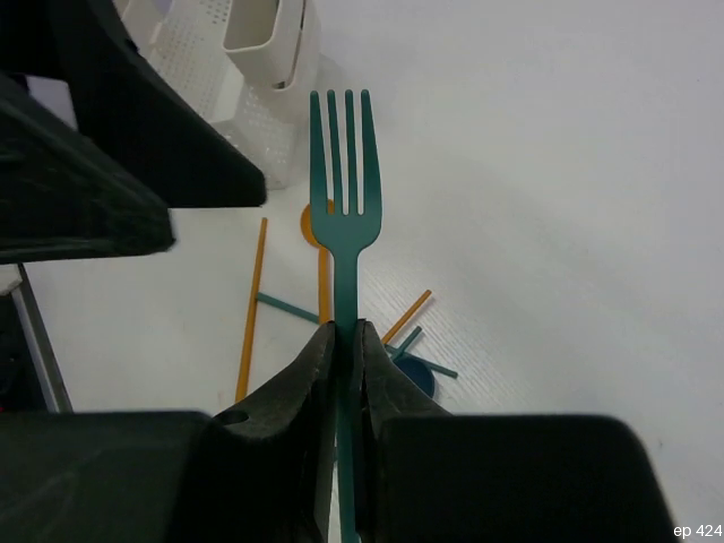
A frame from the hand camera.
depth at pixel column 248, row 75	0.363 m
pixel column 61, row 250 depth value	0.104 m
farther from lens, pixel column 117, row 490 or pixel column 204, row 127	pixel column 204, row 127
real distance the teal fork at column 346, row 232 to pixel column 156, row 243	0.058 m
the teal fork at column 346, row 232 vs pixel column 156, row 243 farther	the teal fork at column 346, row 232
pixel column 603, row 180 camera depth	0.353 m
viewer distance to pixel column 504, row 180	0.378 m
